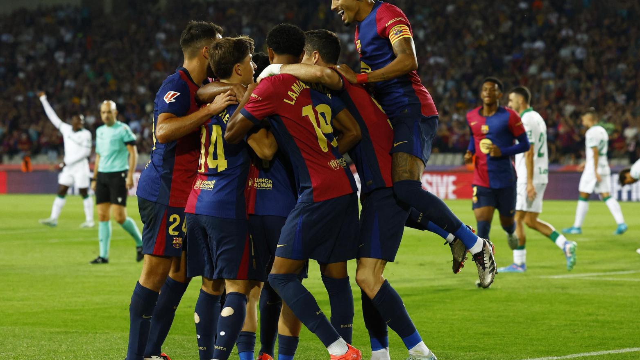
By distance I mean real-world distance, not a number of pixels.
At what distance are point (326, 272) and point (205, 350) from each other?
97 centimetres

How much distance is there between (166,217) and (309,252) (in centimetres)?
137

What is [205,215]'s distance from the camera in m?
10.7

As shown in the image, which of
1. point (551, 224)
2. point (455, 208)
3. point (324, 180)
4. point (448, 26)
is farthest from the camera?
point (448, 26)

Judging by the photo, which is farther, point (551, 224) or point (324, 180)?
point (551, 224)

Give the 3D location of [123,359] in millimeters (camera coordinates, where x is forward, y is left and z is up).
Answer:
(12229, 1354, -1242)

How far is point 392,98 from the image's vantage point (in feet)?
38.4

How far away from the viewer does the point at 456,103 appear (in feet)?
207

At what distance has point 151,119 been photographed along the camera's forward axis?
238ft

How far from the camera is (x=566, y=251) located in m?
22.1

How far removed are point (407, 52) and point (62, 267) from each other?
13591mm

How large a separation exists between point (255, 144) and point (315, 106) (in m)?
0.42

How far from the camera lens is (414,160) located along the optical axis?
11277 millimetres

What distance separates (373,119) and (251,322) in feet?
4.94

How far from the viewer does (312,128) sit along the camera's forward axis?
10.5 m

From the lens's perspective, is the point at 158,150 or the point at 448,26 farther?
the point at 448,26

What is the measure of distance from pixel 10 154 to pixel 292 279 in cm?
6171

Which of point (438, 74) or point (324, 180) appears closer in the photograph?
point (324, 180)

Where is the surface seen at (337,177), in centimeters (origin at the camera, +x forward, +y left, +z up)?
(1055, -11, 1)

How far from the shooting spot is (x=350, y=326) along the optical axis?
10.9 m

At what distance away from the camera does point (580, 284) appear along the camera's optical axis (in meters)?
20.6

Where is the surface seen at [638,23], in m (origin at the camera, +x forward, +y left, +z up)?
(62.78, -11.27, 5.56)

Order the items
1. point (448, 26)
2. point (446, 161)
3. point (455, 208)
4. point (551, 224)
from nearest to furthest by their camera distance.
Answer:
point (551, 224)
point (455, 208)
point (446, 161)
point (448, 26)
